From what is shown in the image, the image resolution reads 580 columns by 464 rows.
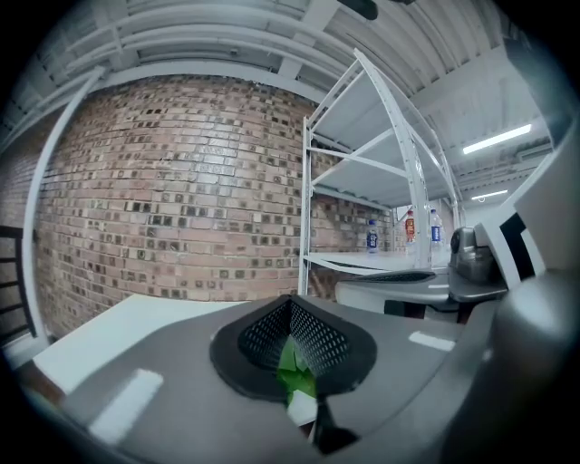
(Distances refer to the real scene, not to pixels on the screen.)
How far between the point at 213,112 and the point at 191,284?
3.391ft

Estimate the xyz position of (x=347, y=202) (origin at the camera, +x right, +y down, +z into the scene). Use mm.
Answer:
(435, -209, 975)

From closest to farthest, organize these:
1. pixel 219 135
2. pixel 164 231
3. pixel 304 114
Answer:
pixel 164 231, pixel 219 135, pixel 304 114

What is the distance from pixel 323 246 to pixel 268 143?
74.9 centimetres

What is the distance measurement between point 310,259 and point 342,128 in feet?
2.928

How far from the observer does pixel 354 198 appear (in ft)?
3.042

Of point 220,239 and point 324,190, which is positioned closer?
point 220,239

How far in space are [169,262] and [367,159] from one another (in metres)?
0.933

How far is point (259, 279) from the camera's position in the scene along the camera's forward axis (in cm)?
69.9

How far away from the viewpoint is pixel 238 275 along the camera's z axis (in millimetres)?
662

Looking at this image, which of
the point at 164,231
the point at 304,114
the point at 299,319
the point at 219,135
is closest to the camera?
the point at 299,319

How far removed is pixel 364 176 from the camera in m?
0.632

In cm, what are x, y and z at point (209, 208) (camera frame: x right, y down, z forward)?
(-40.7, -10.9, 63.4)

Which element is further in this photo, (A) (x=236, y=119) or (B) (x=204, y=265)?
(A) (x=236, y=119)

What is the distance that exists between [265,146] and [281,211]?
0.430 metres

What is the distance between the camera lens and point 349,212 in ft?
3.197

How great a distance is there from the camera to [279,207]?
773 mm

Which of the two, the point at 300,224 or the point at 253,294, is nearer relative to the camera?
the point at 253,294

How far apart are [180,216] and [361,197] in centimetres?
117.0

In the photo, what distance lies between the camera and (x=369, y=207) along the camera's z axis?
1073 mm

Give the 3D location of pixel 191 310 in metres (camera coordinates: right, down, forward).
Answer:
(-0.446, 0.366, 0.491)

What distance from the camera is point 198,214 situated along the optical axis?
0.612 meters

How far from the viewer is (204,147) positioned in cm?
63.4
